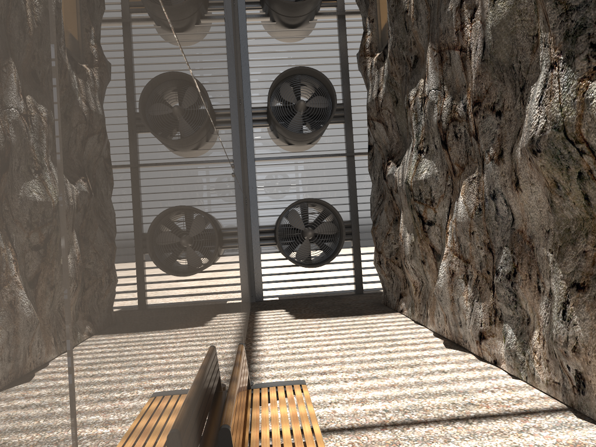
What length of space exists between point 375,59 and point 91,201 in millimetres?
10055

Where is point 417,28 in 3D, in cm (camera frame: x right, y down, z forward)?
(178, -292, 772)

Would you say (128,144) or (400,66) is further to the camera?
(400,66)

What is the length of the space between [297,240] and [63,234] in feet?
39.5

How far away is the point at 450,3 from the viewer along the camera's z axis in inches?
252

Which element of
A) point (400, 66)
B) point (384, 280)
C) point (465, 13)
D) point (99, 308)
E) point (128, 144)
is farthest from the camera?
point (384, 280)

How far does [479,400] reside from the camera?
471cm

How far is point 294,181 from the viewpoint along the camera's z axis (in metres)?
13.3

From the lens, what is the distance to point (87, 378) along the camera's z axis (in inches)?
36.3

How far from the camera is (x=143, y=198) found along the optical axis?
1456 mm

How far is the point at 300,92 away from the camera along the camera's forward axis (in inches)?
480

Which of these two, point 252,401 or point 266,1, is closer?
point 252,401

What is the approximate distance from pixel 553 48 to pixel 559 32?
4.7 inches

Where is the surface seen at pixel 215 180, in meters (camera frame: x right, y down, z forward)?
(-0.63, -0.33, 3.96)

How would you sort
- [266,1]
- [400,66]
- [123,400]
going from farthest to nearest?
[266,1] > [400,66] > [123,400]

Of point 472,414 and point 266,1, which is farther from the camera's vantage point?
point 266,1

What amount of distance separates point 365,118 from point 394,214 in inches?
169

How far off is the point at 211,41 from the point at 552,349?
13.1ft

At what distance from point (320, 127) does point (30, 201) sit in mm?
12545

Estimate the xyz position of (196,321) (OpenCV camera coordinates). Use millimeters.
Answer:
(-471, 455, 2394)

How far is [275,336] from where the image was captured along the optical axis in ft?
27.4

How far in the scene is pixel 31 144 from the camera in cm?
75

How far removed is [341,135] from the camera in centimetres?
1326
